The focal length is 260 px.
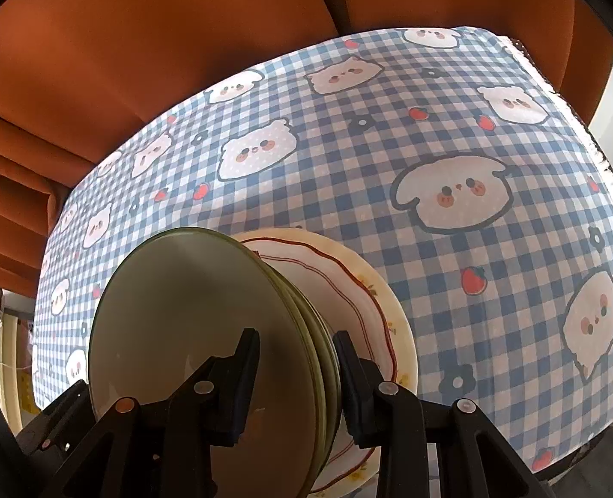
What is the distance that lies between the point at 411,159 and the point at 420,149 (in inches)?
0.67

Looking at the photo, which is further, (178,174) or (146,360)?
(178,174)

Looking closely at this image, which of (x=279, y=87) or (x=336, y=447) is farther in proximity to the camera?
(x=279, y=87)

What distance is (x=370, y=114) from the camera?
0.822ft

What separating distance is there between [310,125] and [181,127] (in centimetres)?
23.0

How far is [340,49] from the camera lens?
1.001ft

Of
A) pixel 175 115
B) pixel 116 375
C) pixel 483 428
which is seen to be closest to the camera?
pixel 483 428

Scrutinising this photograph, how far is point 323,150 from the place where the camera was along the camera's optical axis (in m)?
0.248

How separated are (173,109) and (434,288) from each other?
482mm

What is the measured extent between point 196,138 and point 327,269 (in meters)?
0.301

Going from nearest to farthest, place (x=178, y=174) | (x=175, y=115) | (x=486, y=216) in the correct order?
(x=486, y=216)
(x=178, y=174)
(x=175, y=115)

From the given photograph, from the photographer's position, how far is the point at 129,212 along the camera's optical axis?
1.063 feet

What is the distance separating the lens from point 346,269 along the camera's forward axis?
5.75 inches

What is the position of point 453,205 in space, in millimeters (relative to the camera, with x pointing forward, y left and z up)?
(190, -120, 38)

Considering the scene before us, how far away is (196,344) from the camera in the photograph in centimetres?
11.4

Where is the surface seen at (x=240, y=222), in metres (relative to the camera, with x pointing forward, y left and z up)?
(0.245, 0.062, 0.026)

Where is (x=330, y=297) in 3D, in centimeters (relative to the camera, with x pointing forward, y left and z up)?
(14.7, -1.3, -2.8)

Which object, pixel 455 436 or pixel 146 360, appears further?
pixel 146 360

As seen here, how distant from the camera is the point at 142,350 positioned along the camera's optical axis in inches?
4.19

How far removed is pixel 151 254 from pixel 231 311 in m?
0.045

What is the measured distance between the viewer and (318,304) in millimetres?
150

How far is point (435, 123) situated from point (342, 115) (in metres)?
0.099

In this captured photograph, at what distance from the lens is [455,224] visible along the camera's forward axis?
185 millimetres
